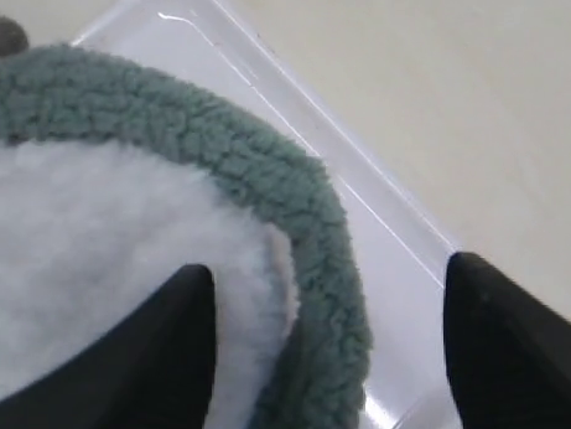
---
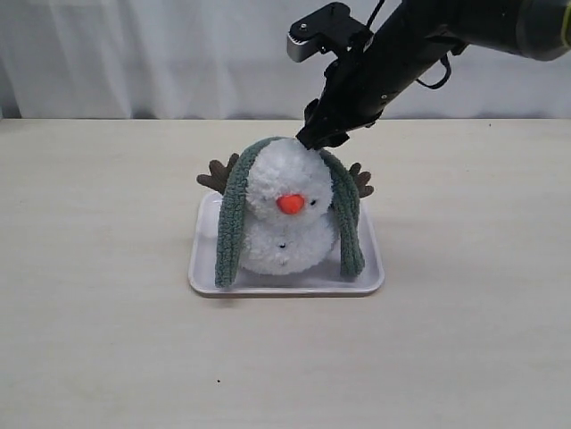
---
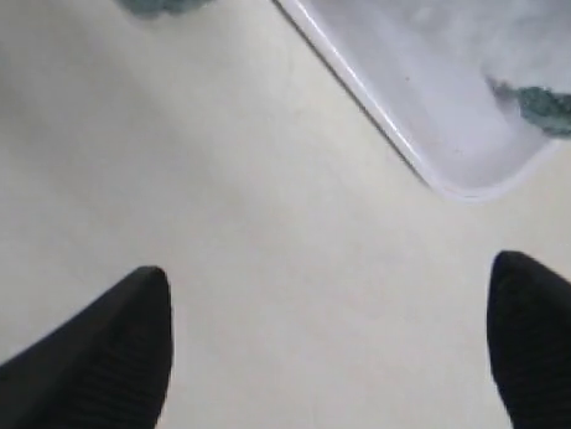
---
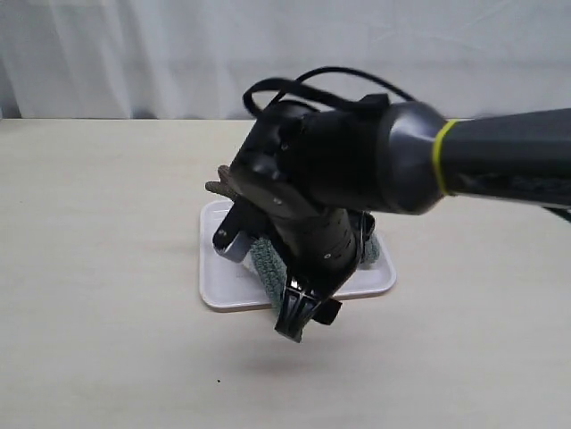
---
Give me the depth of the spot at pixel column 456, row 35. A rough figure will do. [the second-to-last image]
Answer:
Roughly 0.22 m
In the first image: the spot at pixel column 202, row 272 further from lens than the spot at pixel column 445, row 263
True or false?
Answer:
False
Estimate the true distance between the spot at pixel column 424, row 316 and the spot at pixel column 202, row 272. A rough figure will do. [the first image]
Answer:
Roughly 0.21 m
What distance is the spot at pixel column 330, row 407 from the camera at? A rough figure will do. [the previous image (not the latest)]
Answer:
Roughly 0.30 m
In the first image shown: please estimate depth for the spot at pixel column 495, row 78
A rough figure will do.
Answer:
Roughly 0.31 m
